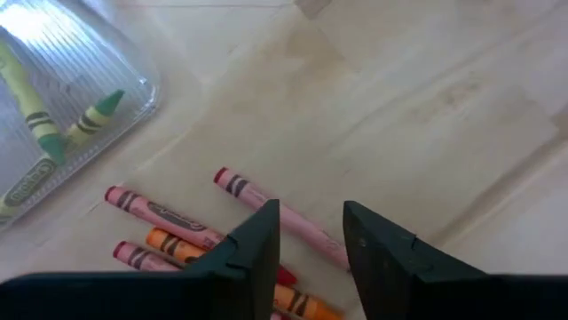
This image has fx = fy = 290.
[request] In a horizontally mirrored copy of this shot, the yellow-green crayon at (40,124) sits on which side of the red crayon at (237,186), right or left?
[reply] Right
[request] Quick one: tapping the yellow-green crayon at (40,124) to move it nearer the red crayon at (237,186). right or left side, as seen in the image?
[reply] Left
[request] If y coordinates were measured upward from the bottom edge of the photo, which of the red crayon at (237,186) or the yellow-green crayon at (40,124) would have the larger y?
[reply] The yellow-green crayon
